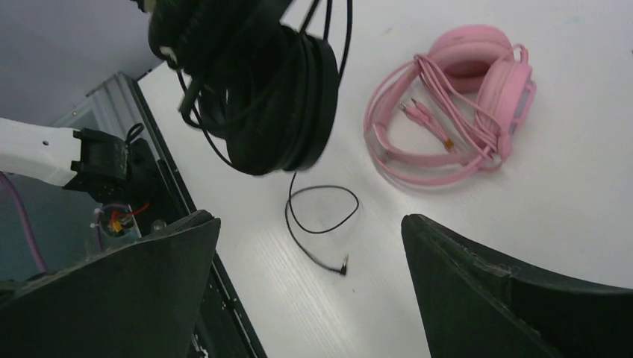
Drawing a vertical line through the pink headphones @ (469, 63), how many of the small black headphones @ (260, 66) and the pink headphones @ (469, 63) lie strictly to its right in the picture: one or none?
None.
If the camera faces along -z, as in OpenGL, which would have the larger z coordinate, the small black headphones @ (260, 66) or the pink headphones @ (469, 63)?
The small black headphones.
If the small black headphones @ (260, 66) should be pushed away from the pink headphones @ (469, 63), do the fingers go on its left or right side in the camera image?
Right.
